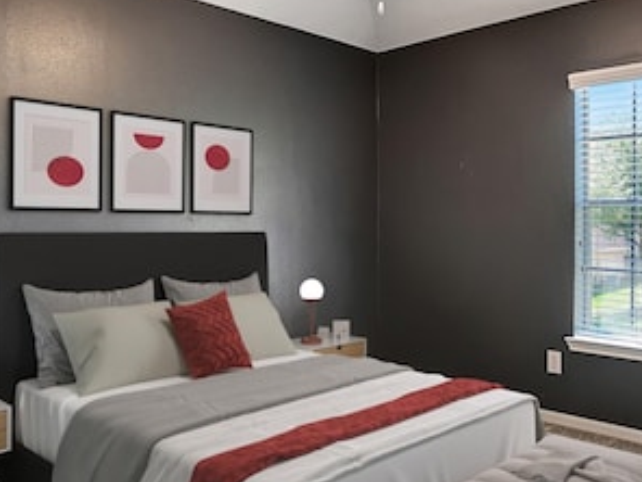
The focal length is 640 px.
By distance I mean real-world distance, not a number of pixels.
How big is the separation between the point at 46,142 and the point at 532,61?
3078mm

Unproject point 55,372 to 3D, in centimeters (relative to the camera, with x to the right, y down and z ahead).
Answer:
(-129, 64, 329)

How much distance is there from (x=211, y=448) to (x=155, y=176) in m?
2.12

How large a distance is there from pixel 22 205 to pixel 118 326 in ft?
2.86

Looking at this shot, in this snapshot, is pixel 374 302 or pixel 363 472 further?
pixel 374 302

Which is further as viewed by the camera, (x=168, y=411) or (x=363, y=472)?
(x=168, y=411)

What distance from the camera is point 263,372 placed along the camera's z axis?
326 cm

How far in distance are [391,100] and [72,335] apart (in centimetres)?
310

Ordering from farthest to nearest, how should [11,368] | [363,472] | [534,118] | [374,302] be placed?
1. [374,302]
2. [534,118]
3. [11,368]
4. [363,472]

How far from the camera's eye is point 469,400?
281 centimetres

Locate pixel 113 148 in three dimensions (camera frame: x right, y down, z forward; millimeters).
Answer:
(-1177, -536, 3789)

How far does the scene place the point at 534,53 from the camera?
425 centimetres

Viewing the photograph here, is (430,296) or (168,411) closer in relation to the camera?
(168,411)

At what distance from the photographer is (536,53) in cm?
424

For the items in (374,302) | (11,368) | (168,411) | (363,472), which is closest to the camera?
(363,472)

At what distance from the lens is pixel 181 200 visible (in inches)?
161

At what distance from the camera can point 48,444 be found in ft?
9.82

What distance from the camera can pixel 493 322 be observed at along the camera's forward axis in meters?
4.57

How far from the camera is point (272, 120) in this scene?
180 inches

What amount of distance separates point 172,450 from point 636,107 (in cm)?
328

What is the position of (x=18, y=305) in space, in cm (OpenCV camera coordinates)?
(-153, 32, 344)

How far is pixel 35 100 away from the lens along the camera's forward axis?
3506 mm

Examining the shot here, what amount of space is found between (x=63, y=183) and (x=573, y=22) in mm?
3266
